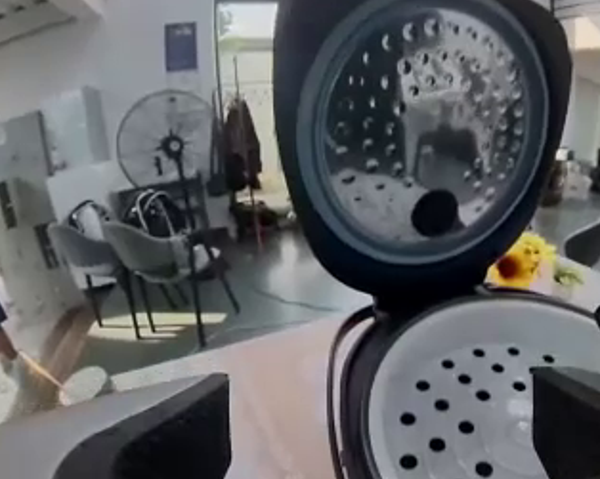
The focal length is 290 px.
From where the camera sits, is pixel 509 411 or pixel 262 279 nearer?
pixel 509 411

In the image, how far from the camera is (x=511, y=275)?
15.59 inches

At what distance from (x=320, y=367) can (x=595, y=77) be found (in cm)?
637.8

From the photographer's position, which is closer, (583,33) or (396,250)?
(396,250)

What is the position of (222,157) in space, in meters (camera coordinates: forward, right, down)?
(2.745, -0.742, -0.758)

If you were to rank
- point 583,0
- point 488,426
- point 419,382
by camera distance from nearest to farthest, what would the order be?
1. point 488,426
2. point 419,382
3. point 583,0

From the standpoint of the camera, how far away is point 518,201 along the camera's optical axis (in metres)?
0.225

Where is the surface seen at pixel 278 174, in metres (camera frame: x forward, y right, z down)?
(3.151, -0.249, -0.695)

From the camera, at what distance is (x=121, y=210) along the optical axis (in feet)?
7.982

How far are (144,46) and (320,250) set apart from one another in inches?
121.88

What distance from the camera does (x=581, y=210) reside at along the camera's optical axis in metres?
2.760

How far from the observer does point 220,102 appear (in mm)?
2677

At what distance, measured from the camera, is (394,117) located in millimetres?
188

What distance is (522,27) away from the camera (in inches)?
5.76

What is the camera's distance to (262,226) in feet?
9.583

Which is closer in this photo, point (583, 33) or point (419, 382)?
point (419, 382)

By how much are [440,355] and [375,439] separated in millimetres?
105

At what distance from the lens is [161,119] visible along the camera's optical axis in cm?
252.8

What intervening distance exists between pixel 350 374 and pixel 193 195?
115.29 inches

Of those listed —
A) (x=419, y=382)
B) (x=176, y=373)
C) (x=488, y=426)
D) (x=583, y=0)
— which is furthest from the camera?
(x=583, y=0)

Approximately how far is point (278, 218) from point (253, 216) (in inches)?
11.29

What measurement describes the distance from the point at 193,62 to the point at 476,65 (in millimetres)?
2967

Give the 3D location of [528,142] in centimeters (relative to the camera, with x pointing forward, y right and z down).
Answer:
(20.0, 20.1, -9.2)
